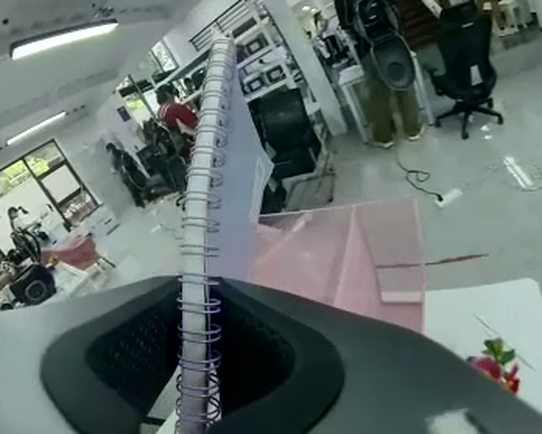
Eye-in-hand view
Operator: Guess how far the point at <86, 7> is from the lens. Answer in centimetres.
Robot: Roughly 127.1 centimetres
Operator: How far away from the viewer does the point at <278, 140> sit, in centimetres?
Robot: Roughly 217.0 centimetres
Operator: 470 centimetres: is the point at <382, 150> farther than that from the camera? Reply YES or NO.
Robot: NO
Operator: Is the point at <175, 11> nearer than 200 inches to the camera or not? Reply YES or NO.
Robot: YES
